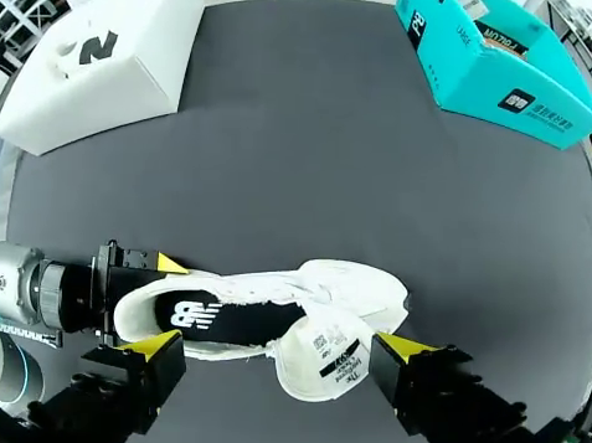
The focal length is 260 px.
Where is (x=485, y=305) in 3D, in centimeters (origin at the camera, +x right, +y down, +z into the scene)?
(27.2, 11.2, 28.3)

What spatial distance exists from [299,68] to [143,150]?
262 millimetres

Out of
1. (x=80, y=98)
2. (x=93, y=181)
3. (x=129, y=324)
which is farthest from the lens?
(x=93, y=181)

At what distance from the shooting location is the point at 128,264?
24.4 centimetres

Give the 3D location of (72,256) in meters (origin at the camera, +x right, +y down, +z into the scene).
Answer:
(-0.354, 0.048, 0.299)

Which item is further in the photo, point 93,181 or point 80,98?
point 93,181

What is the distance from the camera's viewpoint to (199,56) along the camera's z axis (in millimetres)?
357

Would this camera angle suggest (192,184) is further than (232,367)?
Yes

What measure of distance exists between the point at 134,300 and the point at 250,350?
0.405 feet

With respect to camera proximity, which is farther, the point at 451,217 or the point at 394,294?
the point at 451,217

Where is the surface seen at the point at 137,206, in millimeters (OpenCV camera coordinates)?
(-217, -24, 311)

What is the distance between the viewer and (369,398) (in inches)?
10.36

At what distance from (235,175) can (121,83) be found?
0.661ft

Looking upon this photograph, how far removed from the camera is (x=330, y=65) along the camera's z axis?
349mm

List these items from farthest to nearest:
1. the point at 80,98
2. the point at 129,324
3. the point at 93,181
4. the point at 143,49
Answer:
the point at 93,181 > the point at 80,98 > the point at 143,49 > the point at 129,324

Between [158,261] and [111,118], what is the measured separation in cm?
25.5

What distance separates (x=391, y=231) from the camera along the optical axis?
0.302 m

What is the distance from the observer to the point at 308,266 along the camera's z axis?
0.287 meters

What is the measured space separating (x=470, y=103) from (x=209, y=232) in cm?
42.4

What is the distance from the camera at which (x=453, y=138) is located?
32.8 cm

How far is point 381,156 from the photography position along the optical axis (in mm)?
320

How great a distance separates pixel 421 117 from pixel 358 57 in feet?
0.453

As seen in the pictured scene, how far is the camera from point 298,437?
25.3 centimetres
